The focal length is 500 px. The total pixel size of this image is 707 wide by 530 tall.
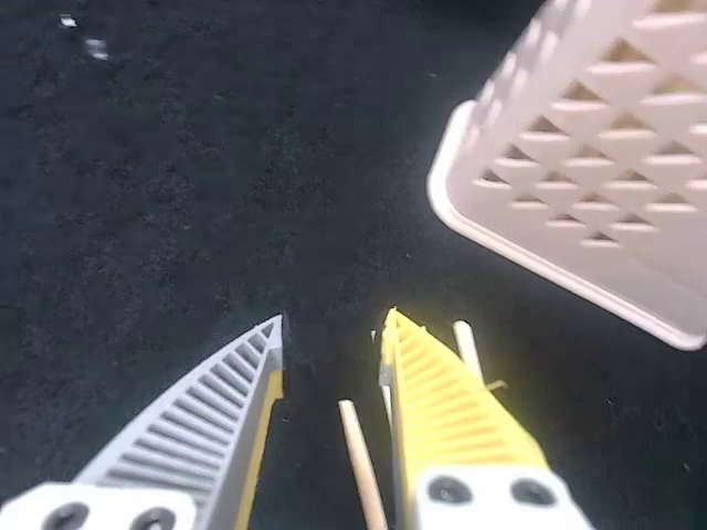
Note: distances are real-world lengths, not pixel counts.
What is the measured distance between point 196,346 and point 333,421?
0.172ft

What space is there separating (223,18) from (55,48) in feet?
0.229

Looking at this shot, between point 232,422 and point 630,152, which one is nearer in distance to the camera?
point 232,422

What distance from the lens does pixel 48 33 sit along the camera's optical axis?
0.195 meters

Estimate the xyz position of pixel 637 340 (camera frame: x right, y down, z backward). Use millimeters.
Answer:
(129, 36, -218)

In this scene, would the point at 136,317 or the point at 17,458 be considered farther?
the point at 136,317

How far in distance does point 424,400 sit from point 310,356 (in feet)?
0.266

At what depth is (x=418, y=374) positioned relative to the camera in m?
0.106

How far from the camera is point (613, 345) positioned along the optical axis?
0.703 feet

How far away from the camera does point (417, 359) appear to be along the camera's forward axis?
11.0 cm

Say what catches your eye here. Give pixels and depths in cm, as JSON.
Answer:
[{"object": "basket", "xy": [584, 188], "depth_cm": 17.3}, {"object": "chopstick", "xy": [362, 469], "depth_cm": 16.5}]

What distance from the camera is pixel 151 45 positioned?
0.207m

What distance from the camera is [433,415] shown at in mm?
96

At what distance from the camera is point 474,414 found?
0.309 feet

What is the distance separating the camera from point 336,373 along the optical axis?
176 millimetres

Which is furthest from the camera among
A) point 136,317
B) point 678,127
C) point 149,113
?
point 149,113

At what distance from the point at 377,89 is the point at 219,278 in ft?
0.386

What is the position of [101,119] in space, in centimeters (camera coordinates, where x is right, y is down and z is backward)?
(-8.9, -5.2, -18.8)
